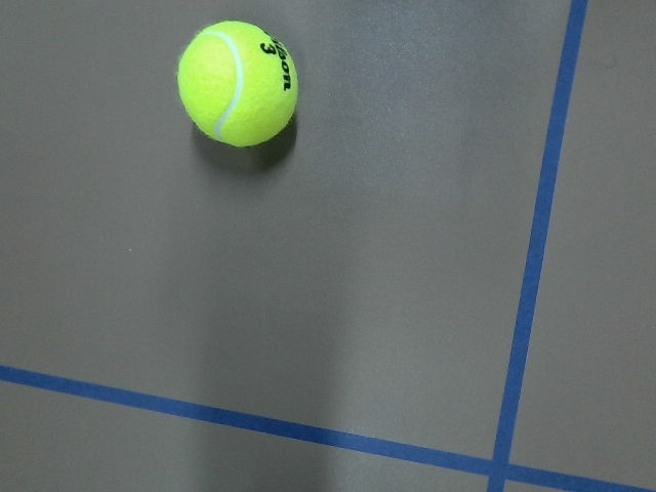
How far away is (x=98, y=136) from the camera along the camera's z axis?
31.7cm

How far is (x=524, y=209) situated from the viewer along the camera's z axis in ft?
0.97

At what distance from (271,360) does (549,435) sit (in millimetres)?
181

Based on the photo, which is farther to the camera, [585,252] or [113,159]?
[113,159]

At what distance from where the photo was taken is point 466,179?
300 mm

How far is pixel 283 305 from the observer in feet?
1.00

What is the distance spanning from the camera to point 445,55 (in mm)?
302

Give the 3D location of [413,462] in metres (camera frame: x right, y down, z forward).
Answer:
(0.054, 0.138, 0.299)

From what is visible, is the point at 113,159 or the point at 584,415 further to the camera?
the point at 113,159

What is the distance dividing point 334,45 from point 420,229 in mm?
131

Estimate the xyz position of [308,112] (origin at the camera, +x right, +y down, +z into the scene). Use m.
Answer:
(-0.013, -0.086, 0.307)

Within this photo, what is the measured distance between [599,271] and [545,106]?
108 mm

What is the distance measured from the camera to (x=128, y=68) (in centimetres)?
31.6

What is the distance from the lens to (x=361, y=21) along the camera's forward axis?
12.05 inches

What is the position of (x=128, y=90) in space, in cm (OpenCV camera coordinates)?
(-13.3, -10.3, 31.6)

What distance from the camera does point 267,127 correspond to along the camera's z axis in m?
0.27

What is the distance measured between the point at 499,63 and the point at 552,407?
8.62 inches

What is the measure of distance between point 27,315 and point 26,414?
0.219ft

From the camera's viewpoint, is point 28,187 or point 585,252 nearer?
point 585,252

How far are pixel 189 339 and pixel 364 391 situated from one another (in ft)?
0.39

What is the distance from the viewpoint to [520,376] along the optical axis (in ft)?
0.97
